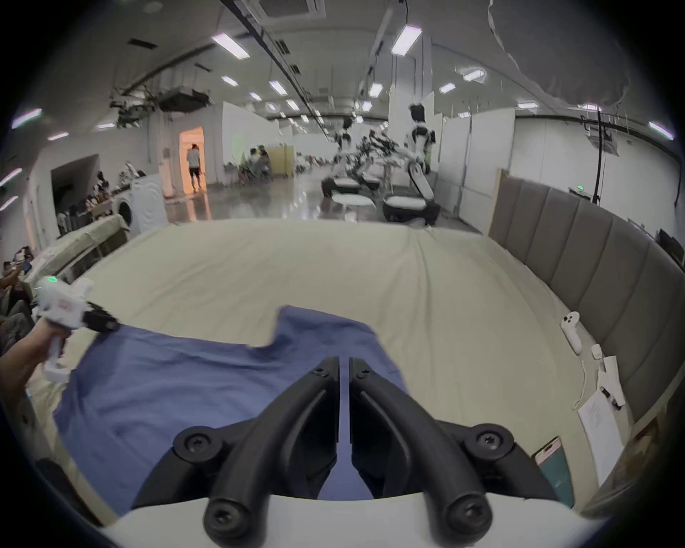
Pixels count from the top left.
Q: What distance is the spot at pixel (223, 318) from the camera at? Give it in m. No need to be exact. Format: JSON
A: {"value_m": 0.34}
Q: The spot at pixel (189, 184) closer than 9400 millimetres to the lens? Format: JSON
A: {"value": true}
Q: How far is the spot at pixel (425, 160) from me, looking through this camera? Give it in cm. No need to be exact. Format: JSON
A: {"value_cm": 207}
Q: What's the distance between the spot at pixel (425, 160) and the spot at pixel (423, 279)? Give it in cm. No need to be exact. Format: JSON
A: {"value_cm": 224}
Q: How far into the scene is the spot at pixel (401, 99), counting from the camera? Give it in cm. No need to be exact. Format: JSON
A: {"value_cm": 414}
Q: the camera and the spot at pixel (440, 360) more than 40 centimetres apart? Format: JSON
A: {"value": false}
